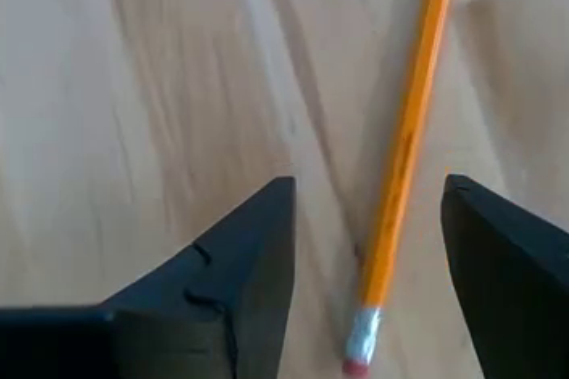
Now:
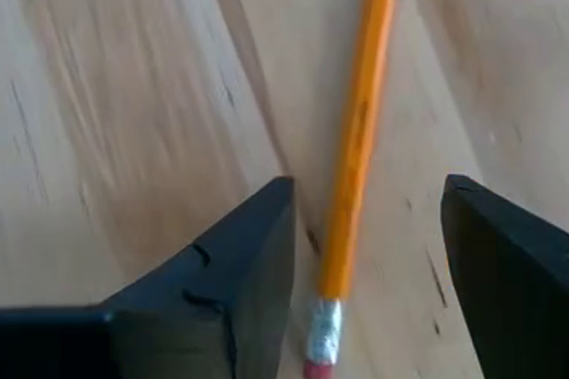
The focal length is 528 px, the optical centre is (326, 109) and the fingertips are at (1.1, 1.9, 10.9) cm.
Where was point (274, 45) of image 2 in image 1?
[332, 81]
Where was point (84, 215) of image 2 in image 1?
[164, 213]
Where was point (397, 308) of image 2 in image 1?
[427, 317]
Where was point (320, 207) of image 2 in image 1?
[365, 225]
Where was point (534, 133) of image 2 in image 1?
[564, 169]
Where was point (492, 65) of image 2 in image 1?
[528, 106]
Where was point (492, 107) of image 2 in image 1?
[526, 145]
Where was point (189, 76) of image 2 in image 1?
[257, 104]
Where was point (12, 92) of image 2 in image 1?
[111, 110]
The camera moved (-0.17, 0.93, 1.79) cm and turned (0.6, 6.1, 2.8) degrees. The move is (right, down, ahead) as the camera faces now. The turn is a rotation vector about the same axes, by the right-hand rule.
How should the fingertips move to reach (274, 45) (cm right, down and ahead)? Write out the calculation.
Match in image 1: (332, 81)
Lens distortion: small
With the camera's turn undone = (332, 81) rotated by (-0.6, -6.1, -2.8) degrees = (274, 88)
Shift in y = 88 - 45 = 43 px
Pixels from centre = 88 - 109 = -21 px
Depth = (focal length * move down - pixels from centre * move ahead) / shift = (528 * 0.93 - (-21) * 1.79) / 43 = (491.04 - (-37.59)) / 43 = 528.63 / 43 = 12.3 cm
Right of the camera = (x - centre x) * depth / focal length = (274 - 326) * 12.3 / 528 = -1.2 cm
Down from the camera = (y - centre y) * depth / focal length = (45 - 109) * 12.3 / 528 = -1.5 cm
From the fingertips = (right, down, depth) - fingertips = (-1.2, -1.5, 12.3) - (1.1, 1.9, 10.9) = (-2.3, -3.4, 1.4) cm
Between the fingers? no
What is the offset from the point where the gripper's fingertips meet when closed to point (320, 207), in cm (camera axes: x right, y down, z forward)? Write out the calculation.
Match in image 1: (365, 225)
Lens distortion: small
With the camera's turn undone = (365, 225) rotated by (-0.6, -6.1, -2.8) degrees = (315, 230)
Shift in y = 230 - 207 = 23 px
Pixels from centre = 230 - 109 = 121 px
Depth = (focal length * move down - pixels from centre * move ahead) / shift = (528 * 0.93 - 121 * 1.79) / 23 = (491.04 - 216.59) / 23 = 274.45 / 23 = 11.9 cm
Right of the camera = (x - centre x) * depth / focal length = (320 - 326) * 11.9 / 528 = -0.1 cm
Down from the camera = (y - centre y) * depth / focal length = (207 - 109) * 11.9 / 528 = 2.2 cm
From the fingertips = (right, down, depth) - fingertips = (-0.1, 2.2, 11.9) - (1.1, 1.9, 10.9) = (-1.2, 0.3, 1.0) cm
Between the fingers? maybe
